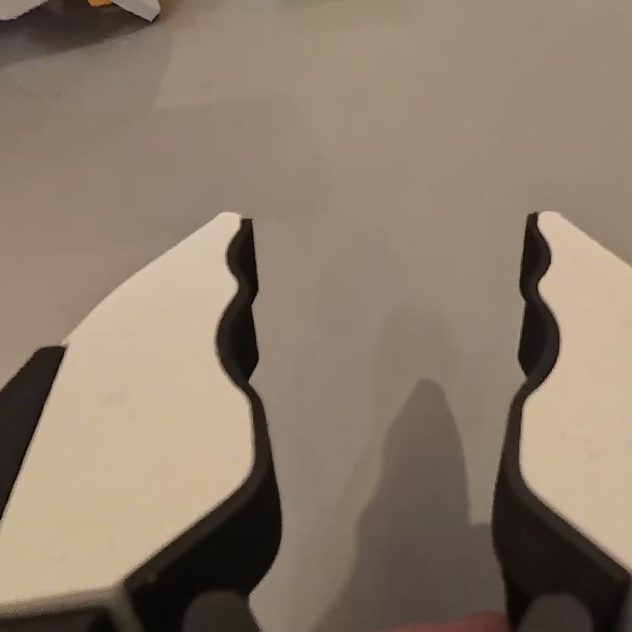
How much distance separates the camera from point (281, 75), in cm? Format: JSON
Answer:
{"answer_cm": 25.9}
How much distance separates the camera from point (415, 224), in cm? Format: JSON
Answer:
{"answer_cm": 21.8}
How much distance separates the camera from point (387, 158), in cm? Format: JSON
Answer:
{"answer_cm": 23.2}
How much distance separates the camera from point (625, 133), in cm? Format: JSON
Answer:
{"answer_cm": 22.0}
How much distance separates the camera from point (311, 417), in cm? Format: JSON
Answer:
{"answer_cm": 19.5}
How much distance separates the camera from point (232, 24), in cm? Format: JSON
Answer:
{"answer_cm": 27.7}
